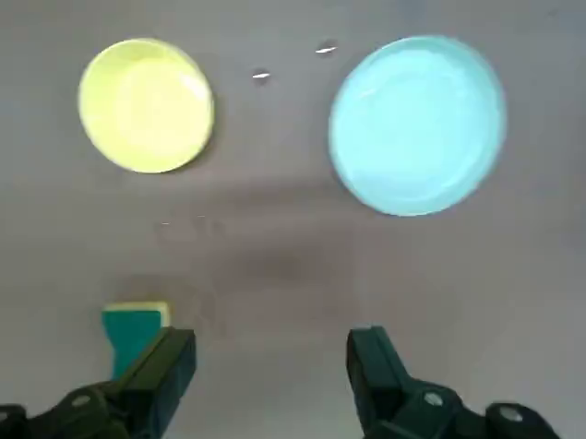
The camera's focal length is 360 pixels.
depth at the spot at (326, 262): 430 mm.
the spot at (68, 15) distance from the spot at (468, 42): 407 mm.
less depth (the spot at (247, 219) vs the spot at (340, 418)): The spot at (247, 219).
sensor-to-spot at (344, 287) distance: 440 mm.
